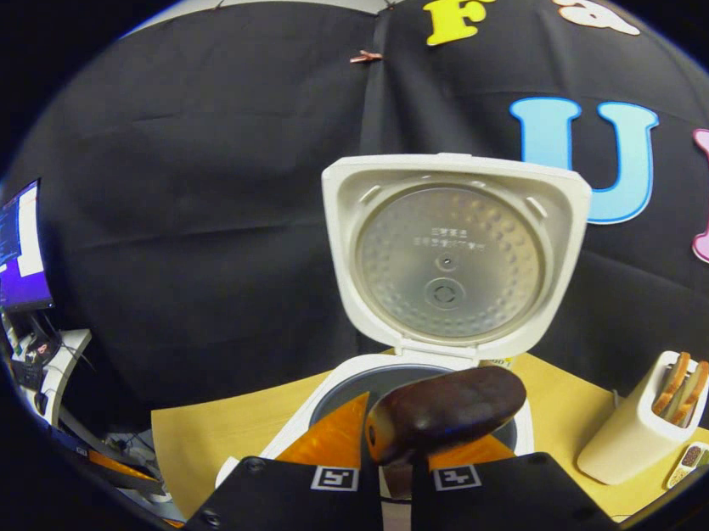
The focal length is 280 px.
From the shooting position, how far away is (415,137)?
58.9 centimetres

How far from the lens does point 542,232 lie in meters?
0.182

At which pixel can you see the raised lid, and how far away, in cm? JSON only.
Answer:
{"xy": [454, 256], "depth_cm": 23.2}

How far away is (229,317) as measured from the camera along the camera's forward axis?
807mm

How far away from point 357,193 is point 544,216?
165mm

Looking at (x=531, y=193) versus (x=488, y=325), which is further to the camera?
(x=488, y=325)

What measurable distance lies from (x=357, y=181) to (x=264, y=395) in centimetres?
44.0

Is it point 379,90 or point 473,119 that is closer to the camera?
point 473,119

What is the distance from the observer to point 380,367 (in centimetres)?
26.0

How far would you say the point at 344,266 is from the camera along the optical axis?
28.6cm

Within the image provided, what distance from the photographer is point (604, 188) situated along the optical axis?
316 mm

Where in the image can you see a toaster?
(641,433)

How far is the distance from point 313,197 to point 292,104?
0.371m

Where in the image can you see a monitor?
(18, 247)

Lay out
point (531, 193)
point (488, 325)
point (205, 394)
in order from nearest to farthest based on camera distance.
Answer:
point (531, 193) < point (488, 325) < point (205, 394)

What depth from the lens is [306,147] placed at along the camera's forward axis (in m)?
0.796

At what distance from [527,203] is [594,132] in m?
0.392

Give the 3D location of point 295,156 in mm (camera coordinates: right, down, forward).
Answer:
(-198, -391, 789)

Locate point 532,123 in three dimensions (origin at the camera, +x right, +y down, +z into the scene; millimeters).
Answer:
(336, -329, 379)

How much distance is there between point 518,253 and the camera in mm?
200
